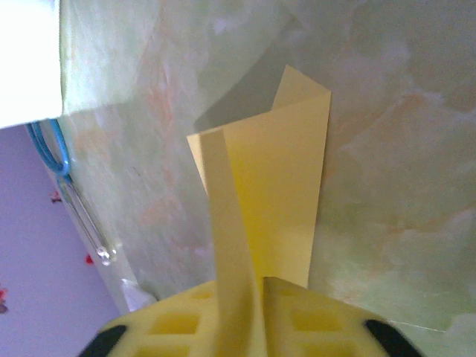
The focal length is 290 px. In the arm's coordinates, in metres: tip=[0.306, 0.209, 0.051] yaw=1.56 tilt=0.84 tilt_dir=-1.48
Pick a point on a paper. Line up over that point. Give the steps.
Paper: pixel (275, 146)
Spot straight below the gripper: (315, 238)
Offset right in the image: about -0.020 m
Offset up in the image: about 0.034 m
Image right, in the arm's axes = (cos(yaw), sin(yaw)) = (cos(1.56), sin(1.56)) = (0.011, 1.000)
Image up, in the arm's axes = (-sin(yaw), cos(yaw)) = (-1.000, 0.011)
Move = offset right * image right + offset up * image up = -0.020 * (0.011, 1.000) + 0.034 * (-1.000, 0.011) = (-0.034, -0.020) m
Goal = tip + move = (0.306, 0.209) + (-0.034, -0.020) = (0.272, 0.189) m
Length of the move = sqrt((-0.034)^2 + (-0.020)^2) = 0.039 m
Already lined up (within 0.02 m)? 0.039 >= 0.02, so no
